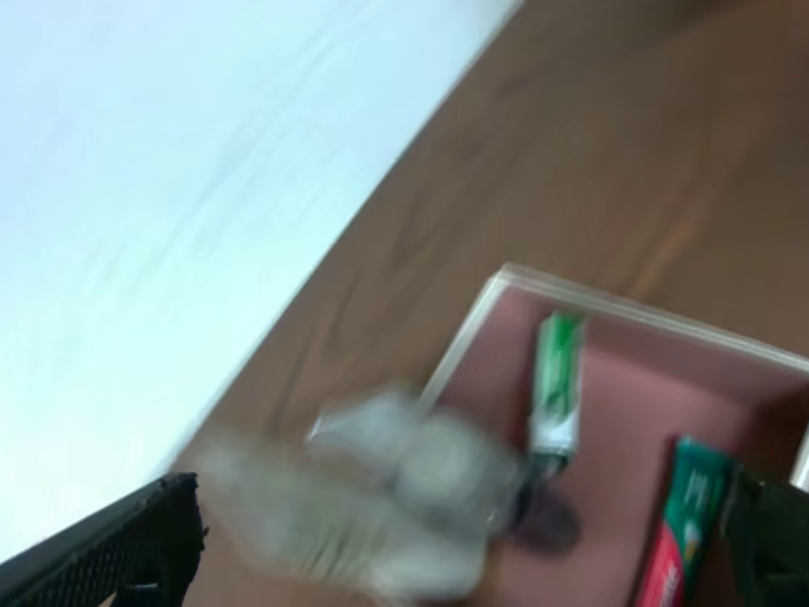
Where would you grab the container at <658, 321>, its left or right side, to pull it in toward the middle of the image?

Left

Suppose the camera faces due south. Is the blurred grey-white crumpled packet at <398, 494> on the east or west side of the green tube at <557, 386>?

East

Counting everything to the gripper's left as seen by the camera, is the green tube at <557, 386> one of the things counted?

No

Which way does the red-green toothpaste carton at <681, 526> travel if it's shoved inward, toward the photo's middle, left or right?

Left

